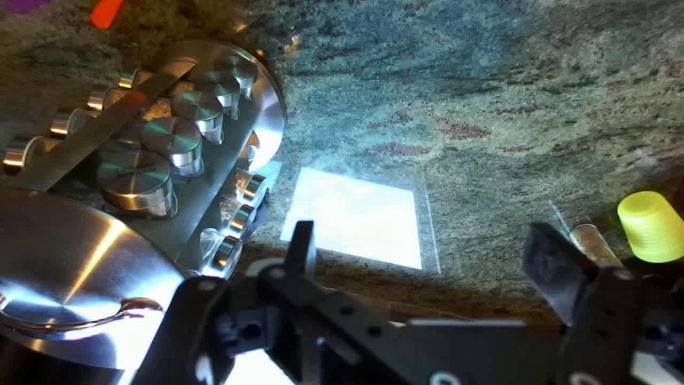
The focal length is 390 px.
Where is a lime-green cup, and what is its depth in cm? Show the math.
Location: (652, 221)
Edges: (641, 192), (667, 261)
Apparent size = sqrt((667 - 641)^2 + (261 - 192)^2) = 74 px
Real size ≈ 10.4 cm
Distance = focal length * real size / apparent size = 390 * 10.4 / 74 = 54.8 cm
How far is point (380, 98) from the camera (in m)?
0.527
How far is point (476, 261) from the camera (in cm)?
68.6
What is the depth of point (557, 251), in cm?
13.5
